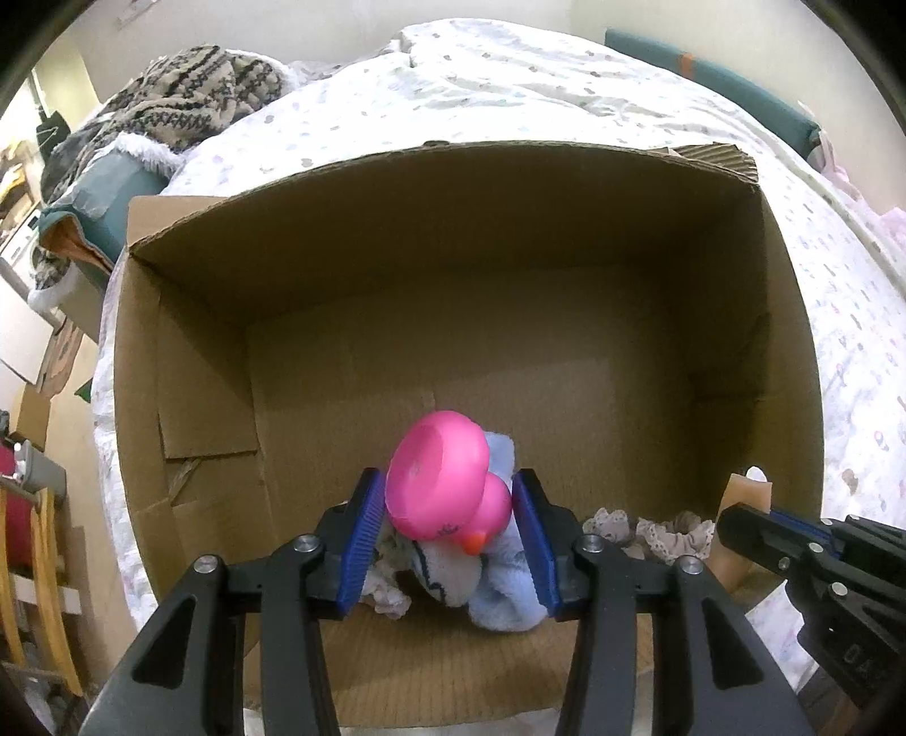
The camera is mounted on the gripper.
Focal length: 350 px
Operator: What would the coordinates of the pink toy be in the camera's reference frame (x right, y down, z forward), in centimeters?
Robot: (-0.2, 3.1, 10.0)
